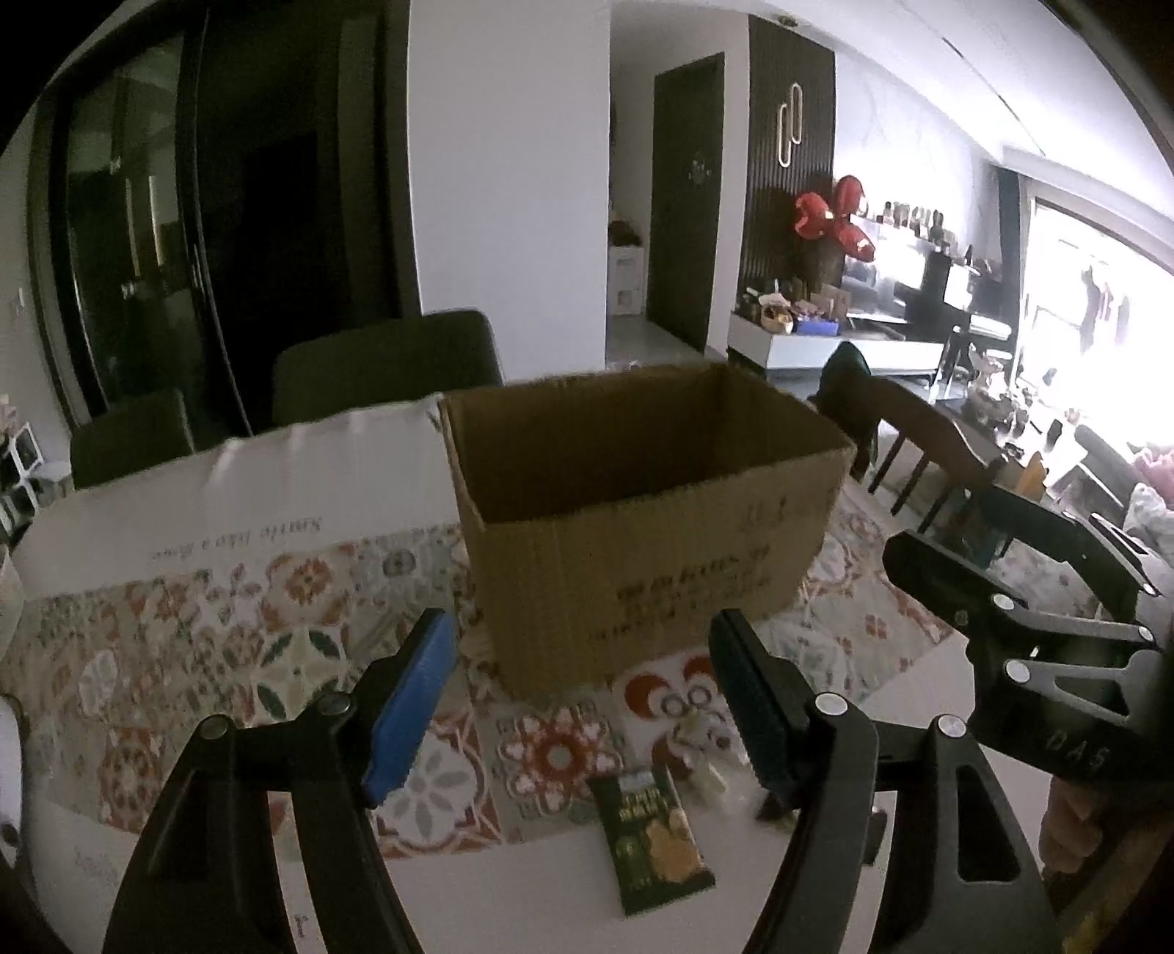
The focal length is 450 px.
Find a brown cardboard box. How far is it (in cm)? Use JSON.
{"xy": [633, 505], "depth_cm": 19.7}
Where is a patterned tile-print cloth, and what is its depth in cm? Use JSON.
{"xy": [332, 614], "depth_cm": 32.4}
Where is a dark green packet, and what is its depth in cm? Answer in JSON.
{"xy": [658, 862], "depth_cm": 18.2}
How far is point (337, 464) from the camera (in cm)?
50.0
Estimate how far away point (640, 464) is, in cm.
37.5
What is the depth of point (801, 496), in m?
0.241
